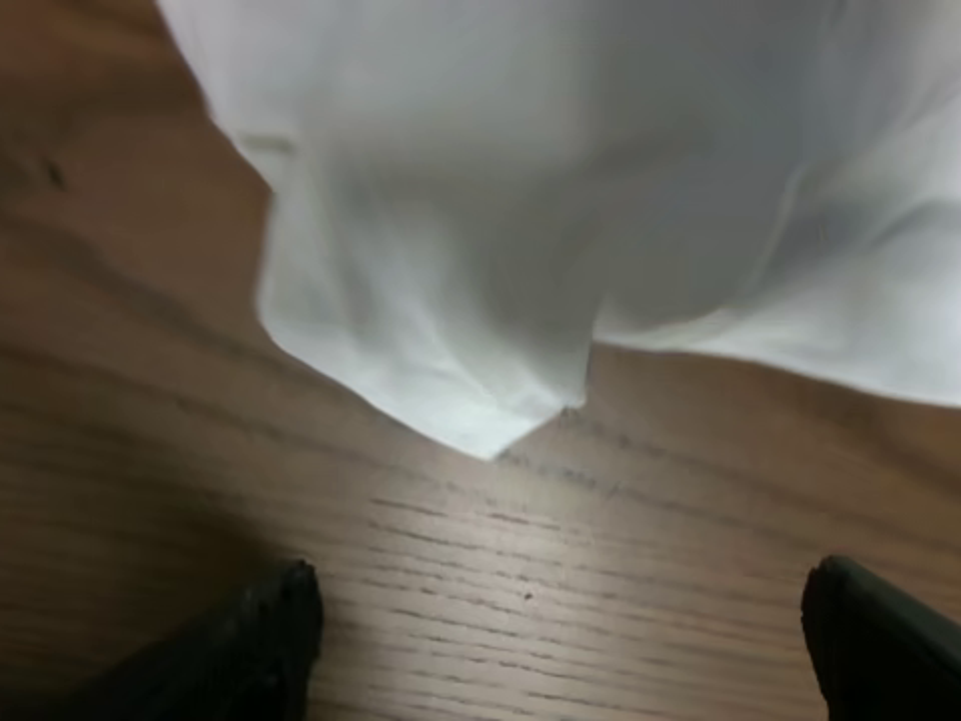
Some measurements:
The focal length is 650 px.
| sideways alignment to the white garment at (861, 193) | right: 6.8 centimetres |
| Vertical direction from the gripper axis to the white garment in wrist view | up |
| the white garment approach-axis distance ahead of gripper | 7.9 centimetres |
